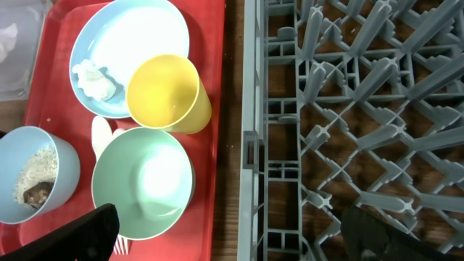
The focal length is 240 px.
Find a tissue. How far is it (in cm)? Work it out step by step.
Pixel: (98, 88)
Opposite edges: (74, 65), (109, 98)
Apparent size = sqrt((109 - 74)**2 + (98 - 65)**2) = 48 px
True size ~ 6.5 cm
Distance = focal length * true size / apparent size = 240 * 6.5 / 48 = 32.5 cm
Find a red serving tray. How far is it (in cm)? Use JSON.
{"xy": [56, 113], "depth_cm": 35.1}
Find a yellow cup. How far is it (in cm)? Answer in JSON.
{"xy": [167, 96], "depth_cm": 27.6}
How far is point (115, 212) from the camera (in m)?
0.10
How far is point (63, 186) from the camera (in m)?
0.29
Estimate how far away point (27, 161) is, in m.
0.33
